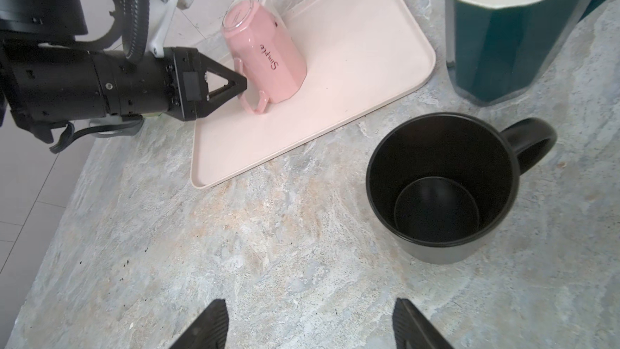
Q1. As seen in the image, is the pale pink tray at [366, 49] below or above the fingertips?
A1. above

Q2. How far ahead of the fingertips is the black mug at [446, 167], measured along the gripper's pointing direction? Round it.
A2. approximately 12 cm

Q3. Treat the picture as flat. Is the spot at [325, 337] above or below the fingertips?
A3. below

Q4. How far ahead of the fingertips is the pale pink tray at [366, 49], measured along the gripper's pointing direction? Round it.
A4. approximately 31 cm

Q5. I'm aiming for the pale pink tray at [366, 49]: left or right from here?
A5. right

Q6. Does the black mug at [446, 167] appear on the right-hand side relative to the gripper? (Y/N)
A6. Y

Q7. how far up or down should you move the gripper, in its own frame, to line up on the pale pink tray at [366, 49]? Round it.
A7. up by 8 cm

